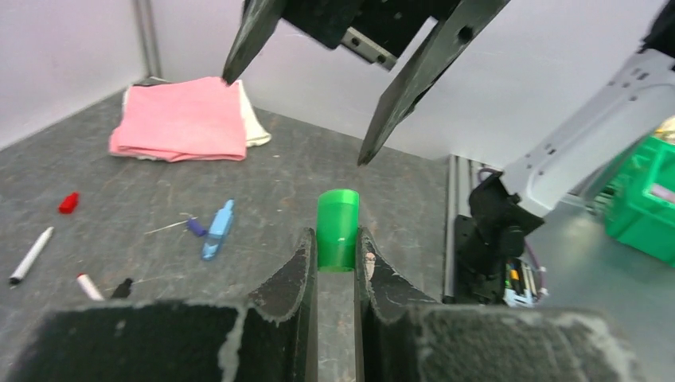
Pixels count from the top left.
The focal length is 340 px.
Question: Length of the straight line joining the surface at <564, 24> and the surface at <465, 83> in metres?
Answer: I'd say 0.180 m.

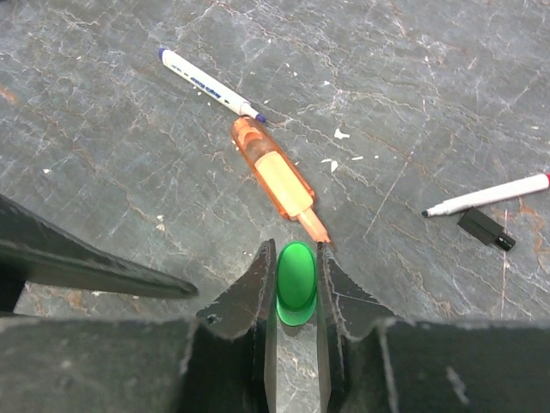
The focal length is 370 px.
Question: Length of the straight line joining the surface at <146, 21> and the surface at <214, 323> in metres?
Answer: I'd say 0.335 m.

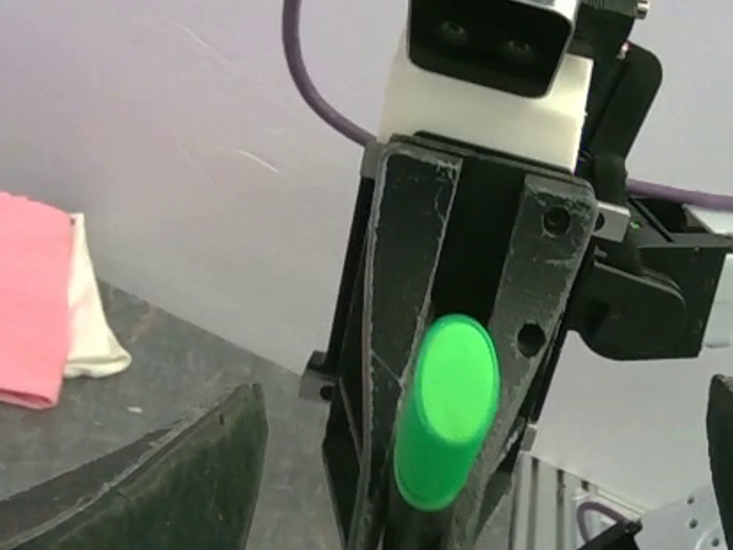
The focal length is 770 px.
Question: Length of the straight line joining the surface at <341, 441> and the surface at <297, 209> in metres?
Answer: I'd say 0.527 m.

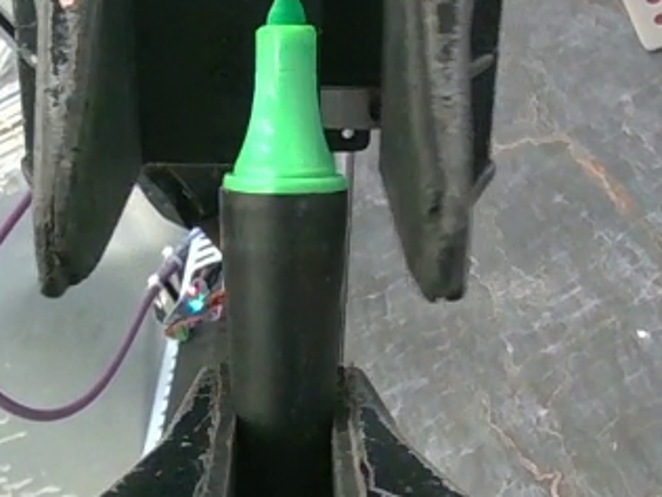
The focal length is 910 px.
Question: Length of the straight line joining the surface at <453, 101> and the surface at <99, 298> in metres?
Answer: I'd say 0.583 m.

